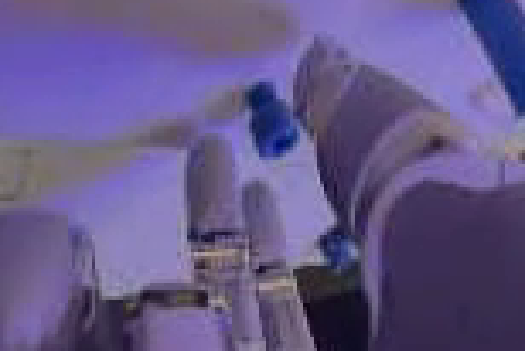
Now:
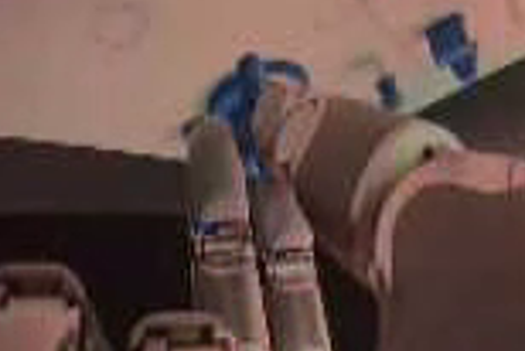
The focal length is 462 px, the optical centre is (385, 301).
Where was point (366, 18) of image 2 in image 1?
[476, 115]
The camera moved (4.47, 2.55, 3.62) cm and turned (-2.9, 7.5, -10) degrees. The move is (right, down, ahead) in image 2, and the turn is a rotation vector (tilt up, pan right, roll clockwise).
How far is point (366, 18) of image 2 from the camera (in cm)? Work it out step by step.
Match in image 1: (476, 115)
Lens distortion: too large to triangulate
Estimated depth ≈ 22.3 cm
